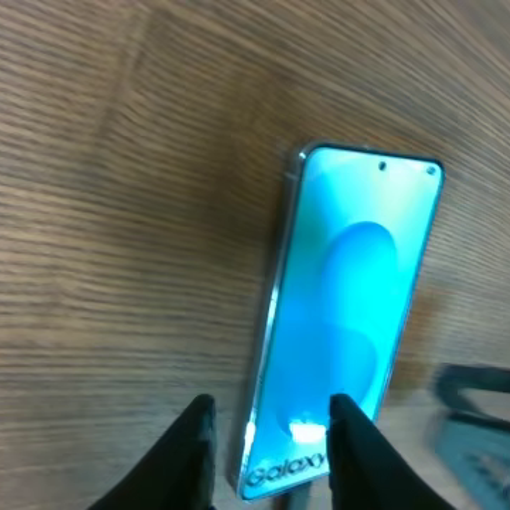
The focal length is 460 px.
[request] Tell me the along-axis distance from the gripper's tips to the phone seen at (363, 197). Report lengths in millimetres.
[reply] 83 mm
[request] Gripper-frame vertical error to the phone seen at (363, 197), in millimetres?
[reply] Up: 20 mm
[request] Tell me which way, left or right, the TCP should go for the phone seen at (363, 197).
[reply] Right
